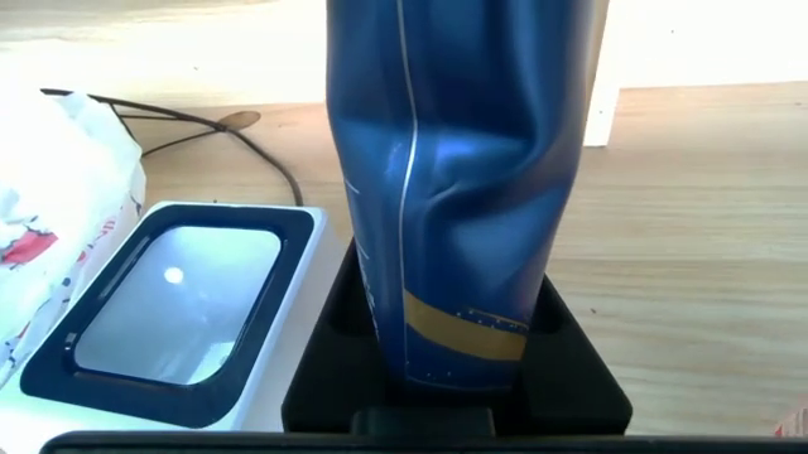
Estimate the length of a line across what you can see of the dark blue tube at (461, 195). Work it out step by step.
True size ~ 3.0 cm
Endpoints: (347, 195), (567, 195)
Size in pixels = 567 - 347 = 220 px
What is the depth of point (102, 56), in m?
0.452
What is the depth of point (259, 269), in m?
0.162
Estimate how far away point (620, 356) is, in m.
0.185
